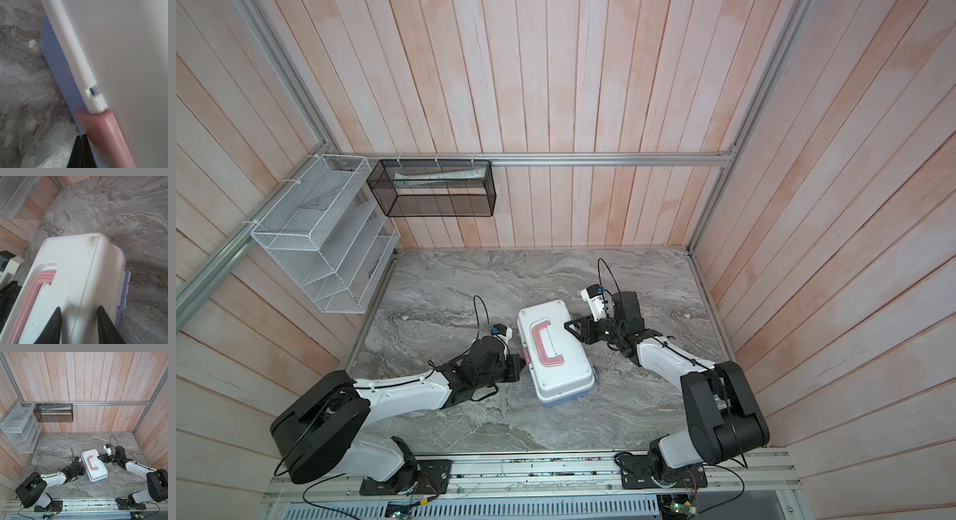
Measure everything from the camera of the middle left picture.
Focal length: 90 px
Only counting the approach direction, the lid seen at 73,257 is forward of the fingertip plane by 0.041m.
